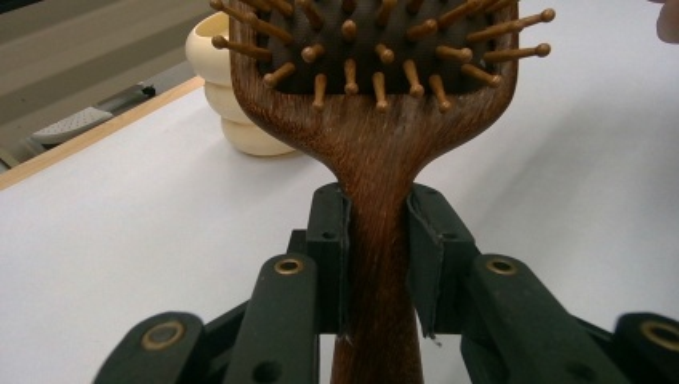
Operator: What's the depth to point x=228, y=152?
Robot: 31.3 centimeters.
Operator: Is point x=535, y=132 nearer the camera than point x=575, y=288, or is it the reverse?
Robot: Point x=575, y=288.
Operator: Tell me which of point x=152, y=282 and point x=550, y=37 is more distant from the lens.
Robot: Point x=550, y=37.
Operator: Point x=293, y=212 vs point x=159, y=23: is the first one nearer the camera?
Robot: Yes.
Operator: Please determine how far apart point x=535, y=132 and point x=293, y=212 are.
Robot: 18.8 centimeters.
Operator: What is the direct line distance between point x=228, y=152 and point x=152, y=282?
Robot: 13.2 centimeters.
